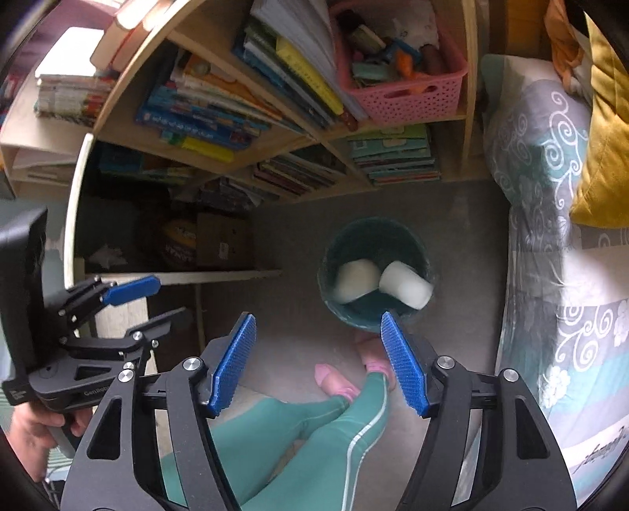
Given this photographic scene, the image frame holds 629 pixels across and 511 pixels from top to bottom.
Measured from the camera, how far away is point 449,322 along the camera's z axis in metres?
0.64

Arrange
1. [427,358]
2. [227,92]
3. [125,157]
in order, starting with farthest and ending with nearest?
[125,157] > [227,92] > [427,358]

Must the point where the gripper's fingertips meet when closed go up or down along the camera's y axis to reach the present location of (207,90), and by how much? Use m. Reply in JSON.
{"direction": "up", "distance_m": 0.288}

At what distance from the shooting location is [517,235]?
37.8 centimetres

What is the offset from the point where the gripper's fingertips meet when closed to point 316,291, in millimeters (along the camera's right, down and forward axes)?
(-1, 87, 737)

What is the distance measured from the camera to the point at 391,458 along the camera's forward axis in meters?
0.66

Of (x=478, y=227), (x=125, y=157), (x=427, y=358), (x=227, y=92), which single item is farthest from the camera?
(x=478, y=227)

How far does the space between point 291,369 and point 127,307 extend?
2.286 ft

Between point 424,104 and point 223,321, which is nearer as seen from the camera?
point 424,104

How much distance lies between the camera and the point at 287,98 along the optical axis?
12.74 inches

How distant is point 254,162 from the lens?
539 millimetres

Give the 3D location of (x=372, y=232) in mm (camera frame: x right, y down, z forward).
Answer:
(138, -61, 587)

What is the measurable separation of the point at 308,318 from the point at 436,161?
683 mm

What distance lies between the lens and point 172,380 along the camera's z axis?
0.210 ft

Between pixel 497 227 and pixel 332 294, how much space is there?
0.54 m

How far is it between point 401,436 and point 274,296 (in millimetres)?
748

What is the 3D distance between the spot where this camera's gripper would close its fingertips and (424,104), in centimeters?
37.8

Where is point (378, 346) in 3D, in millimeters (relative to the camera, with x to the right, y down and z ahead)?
(202, 289, 729)

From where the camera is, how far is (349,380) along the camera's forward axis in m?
0.78

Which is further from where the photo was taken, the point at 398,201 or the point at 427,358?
the point at 398,201

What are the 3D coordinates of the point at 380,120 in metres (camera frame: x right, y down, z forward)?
(0.110, -0.238, 0.359)

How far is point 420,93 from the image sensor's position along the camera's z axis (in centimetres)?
27.9

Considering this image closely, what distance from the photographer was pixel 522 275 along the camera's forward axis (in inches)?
13.92

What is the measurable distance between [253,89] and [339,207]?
59.7 centimetres

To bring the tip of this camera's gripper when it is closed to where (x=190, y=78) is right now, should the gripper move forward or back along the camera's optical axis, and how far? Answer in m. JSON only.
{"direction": "forward", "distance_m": 0.109}

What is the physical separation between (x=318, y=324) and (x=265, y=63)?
0.79m

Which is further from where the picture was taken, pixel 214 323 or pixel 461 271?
pixel 214 323
